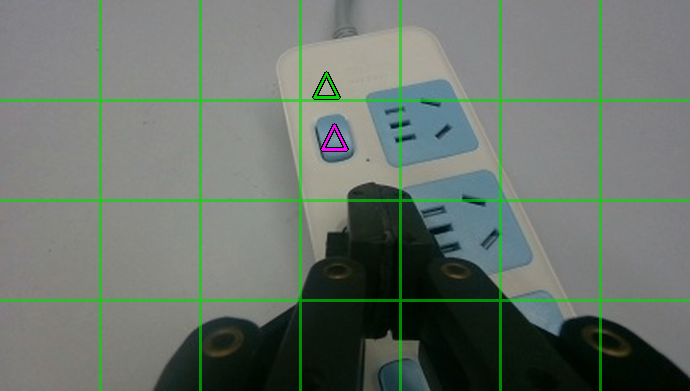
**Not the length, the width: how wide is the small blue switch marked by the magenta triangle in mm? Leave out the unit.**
12

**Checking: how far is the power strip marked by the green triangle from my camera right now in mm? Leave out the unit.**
139

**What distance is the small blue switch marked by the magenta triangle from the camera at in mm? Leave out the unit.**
126

